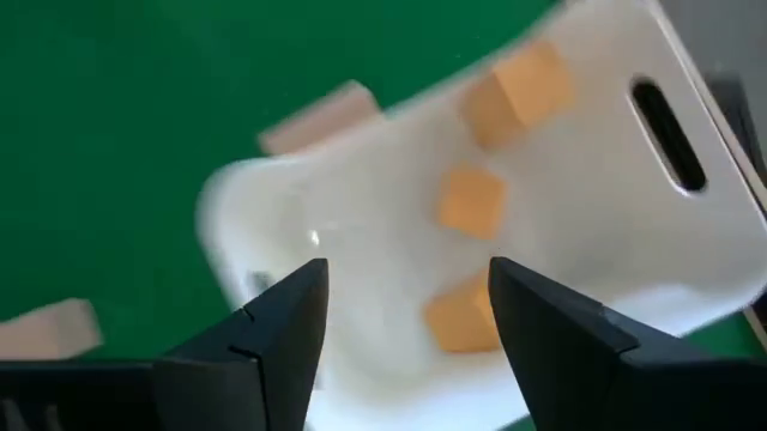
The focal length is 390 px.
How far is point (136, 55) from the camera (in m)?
0.239
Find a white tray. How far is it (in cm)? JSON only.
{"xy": [656, 247], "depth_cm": 20.6}
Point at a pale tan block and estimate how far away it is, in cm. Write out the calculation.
Location: (348, 107)
Opposite edges: (262, 148), (371, 94)
Size in pixels = √((371 - 262)² + (148 - 94)²) = 122 px
Physical size ≈ 7.3 cm
Depth = focal length × physical size / size in pixels = 390 × 7.3 / 122 = 23.3 cm
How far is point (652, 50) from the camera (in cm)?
16.1
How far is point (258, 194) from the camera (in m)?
0.176
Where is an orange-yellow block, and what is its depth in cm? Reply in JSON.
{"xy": [520, 95], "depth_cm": 17.0}
